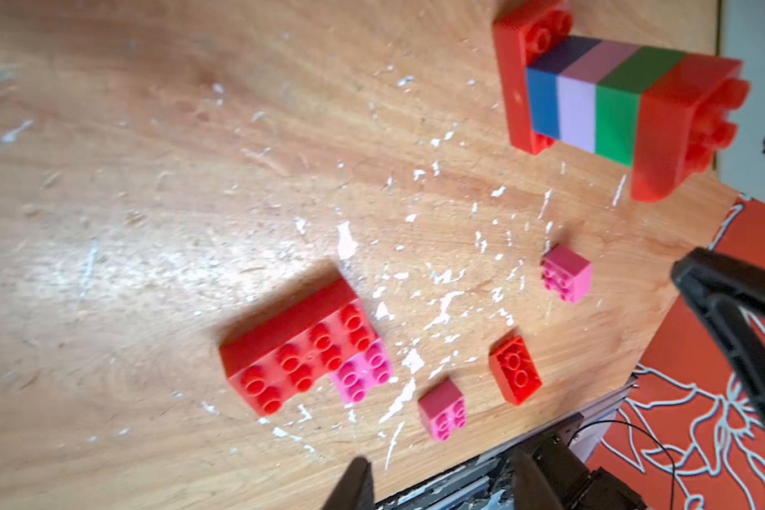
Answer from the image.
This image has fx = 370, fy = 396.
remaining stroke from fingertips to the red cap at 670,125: 7.7 cm
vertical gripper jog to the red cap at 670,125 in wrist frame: 6.9 cm up
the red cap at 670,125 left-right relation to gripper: Right
